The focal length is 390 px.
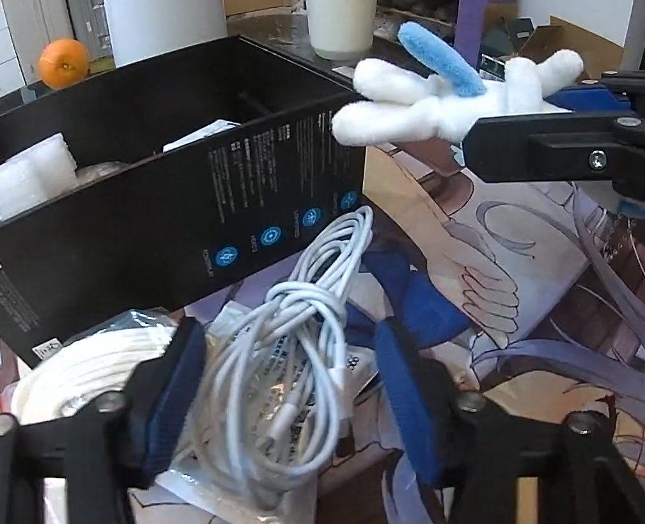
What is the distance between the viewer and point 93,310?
5.27 inches

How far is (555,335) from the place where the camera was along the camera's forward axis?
6.06 inches

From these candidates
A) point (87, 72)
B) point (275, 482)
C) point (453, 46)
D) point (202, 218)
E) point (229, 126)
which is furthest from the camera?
point (453, 46)

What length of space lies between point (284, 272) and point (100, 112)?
139mm

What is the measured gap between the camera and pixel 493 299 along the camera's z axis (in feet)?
0.55

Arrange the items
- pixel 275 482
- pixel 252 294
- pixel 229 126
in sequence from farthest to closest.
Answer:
pixel 229 126, pixel 252 294, pixel 275 482

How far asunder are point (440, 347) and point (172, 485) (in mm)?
113

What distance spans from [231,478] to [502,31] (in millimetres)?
1503

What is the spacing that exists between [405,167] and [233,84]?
0.12m

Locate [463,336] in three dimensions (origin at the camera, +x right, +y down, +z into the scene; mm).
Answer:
(59, 32, 156)

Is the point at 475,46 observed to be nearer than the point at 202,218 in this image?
No

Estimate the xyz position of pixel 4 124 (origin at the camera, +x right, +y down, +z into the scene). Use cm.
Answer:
(-17.1, -7.0, 15.0)

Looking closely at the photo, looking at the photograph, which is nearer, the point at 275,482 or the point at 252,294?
the point at 275,482

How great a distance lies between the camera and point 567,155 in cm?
8.3

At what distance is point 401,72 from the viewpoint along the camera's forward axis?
0.11m

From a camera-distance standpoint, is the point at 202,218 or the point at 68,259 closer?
the point at 68,259

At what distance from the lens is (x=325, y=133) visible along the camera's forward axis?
5.88 inches

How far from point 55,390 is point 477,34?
153.5 centimetres

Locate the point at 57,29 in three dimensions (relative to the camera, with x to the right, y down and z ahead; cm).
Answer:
(-116.6, -101.2, 121.6)

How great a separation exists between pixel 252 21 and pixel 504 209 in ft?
1.63

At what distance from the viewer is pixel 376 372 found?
14.1 centimetres

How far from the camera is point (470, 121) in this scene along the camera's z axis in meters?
0.11

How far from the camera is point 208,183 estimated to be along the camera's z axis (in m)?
0.13
